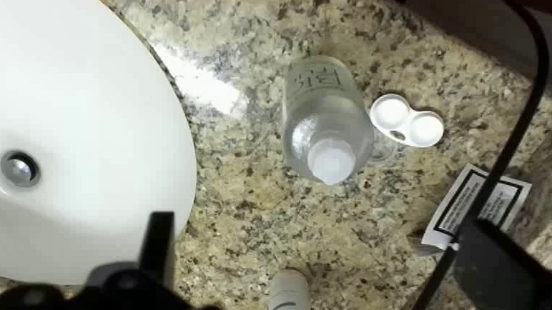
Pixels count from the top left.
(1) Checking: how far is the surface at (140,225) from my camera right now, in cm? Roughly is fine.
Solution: 52 cm
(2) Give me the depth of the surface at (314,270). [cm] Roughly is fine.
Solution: 53 cm
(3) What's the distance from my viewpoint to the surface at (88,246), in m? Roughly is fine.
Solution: 0.53 m
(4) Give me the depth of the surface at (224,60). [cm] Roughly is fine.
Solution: 44 cm
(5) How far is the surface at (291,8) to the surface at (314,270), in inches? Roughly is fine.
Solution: 10 in
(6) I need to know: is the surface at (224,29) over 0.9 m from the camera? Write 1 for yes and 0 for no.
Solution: 0
